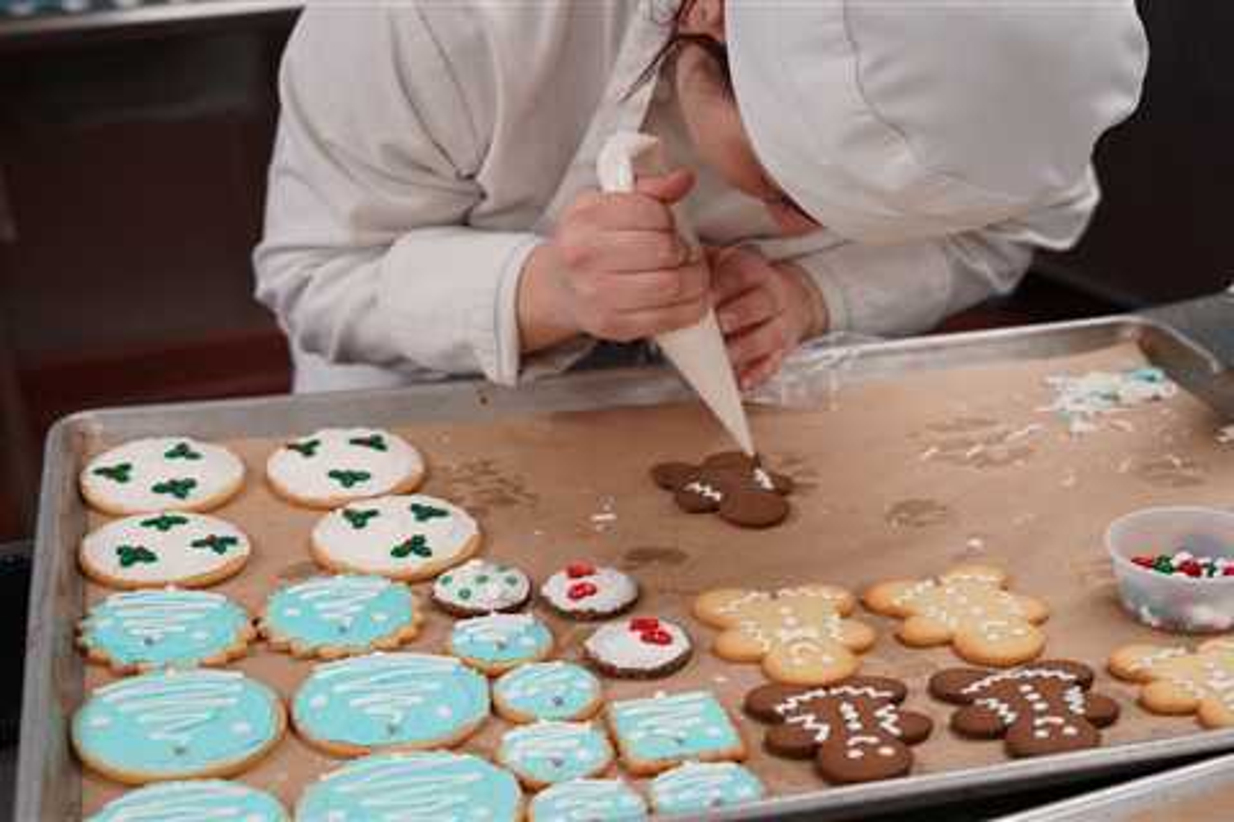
depth of the gingerbread man cookie at x=1027, y=707 (m): 1.33
physical length of the cookie with green holly decoration at x=165, y=550 (m): 0.09
depth at the piping bag at x=703, y=335 (m): 1.54
